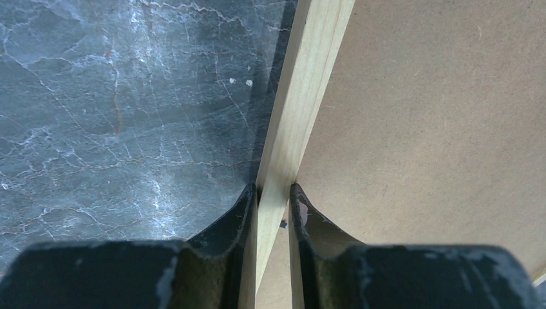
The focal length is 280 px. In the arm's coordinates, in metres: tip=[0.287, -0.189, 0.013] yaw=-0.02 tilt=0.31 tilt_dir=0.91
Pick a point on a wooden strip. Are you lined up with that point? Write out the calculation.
Wooden strip: at (321, 18)
Going straight down, the gripper lands at: (272, 184)
Error right in the picture ≈ 0.016 m
Error up in the picture ≈ 0.084 m
Picture right, in the arm's axes = (cos(yaw), sin(yaw)) = (cos(-0.02), sin(-0.02)) = (1.000, -0.020)
Picture up, in the arm's axes = (-sin(yaw), cos(yaw)) = (0.020, 1.000)
Move = error right × picture right + error up × picture up = 0.016 × (1.000, -0.020) + 0.084 × (0.020, 1.000) = (0.018, 0.084) m
Goal = tip + move = (0.287, -0.189) + (0.018, 0.084) = (0.305, -0.105) m
Distance to move = √(0.018² + 0.084²) = 0.086 m
Lined up (within 0.02 m)? 0.086 ≥ 0.02, so no
